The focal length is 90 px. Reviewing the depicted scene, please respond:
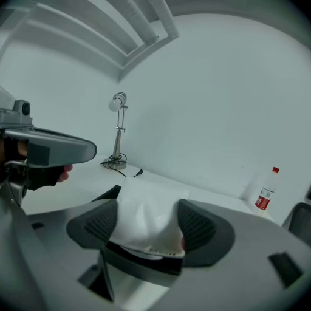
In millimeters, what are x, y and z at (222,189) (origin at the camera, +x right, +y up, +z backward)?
(371, -184, -442)

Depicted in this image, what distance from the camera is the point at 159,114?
55.5 centimetres

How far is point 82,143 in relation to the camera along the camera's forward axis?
7.9 centimetres

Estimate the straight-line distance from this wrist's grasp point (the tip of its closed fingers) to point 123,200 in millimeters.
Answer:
21

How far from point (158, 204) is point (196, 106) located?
21.41 inches

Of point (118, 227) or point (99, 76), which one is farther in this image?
point (99, 76)

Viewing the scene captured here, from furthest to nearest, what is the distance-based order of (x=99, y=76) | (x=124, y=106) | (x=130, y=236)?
(x=99, y=76) > (x=124, y=106) > (x=130, y=236)

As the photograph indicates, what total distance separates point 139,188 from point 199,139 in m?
0.473

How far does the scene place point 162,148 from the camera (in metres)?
0.566

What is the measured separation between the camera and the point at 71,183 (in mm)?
278

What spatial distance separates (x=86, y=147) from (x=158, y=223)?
112 mm

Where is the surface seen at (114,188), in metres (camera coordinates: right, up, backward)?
(-0.089, -0.074, -0.183)

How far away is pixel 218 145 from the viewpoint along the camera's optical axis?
0.438 meters

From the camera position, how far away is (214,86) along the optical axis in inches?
16.04

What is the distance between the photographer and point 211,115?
0.438m

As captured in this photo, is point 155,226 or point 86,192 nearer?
point 155,226

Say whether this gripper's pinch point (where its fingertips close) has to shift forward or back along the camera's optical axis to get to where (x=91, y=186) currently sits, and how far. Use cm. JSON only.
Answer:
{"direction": "forward", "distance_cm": 19.9}

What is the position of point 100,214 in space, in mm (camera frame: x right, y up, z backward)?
(-41, -47, -57)

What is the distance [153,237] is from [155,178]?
0.443 metres

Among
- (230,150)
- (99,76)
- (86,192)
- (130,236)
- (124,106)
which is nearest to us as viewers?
(130,236)

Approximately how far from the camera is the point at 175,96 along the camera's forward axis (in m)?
0.505

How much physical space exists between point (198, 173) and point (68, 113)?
0.895 metres

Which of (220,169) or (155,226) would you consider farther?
(220,169)

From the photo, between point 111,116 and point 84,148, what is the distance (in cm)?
80.8

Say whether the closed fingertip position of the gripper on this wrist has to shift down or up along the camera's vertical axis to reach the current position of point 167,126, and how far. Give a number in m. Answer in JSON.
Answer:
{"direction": "up", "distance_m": 0.226}

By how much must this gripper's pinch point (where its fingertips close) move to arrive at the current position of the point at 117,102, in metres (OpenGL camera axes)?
(-0.123, 0.256, -0.200)

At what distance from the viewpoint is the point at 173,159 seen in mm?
544
